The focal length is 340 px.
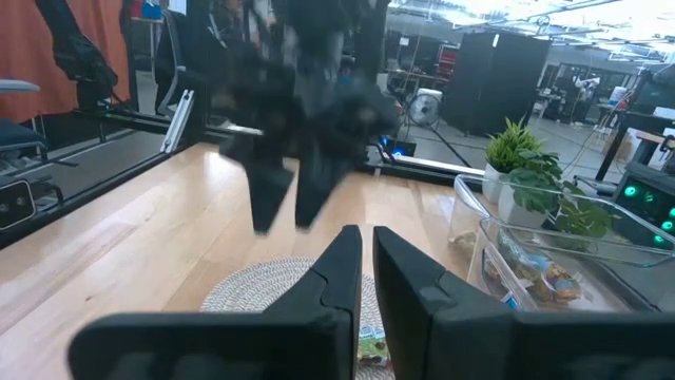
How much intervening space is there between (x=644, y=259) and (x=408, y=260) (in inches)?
19.33

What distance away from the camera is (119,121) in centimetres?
77.9

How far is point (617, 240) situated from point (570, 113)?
444.1 centimetres

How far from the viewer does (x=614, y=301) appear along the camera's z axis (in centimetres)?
43.6

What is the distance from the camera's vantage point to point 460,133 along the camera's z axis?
414.2 cm

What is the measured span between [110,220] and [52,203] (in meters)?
0.073

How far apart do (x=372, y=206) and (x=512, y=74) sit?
4.067m

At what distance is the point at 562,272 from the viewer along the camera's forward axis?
0.422m

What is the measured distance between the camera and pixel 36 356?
0.815ft

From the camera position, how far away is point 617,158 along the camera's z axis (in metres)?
3.143

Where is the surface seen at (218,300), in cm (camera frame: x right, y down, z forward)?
(-11.1, 10.4, 32.4)

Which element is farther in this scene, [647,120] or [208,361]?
[647,120]

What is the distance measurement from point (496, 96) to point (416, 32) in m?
1.195

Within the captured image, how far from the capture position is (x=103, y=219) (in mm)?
424

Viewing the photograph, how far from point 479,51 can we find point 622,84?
1658 mm

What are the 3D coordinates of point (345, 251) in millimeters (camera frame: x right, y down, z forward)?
(3, 15, 86)

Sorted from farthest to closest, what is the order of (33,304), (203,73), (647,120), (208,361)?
(647,120) > (203,73) > (33,304) > (208,361)

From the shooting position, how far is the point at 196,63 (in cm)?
71.0

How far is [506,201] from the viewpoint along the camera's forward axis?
57.6 cm

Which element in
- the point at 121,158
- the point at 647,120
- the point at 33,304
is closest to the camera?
the point at 33,304

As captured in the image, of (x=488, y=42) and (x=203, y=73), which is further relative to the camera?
(x=488, y=42)

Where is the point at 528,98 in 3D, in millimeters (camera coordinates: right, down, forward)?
(2240, -1065, 3926)
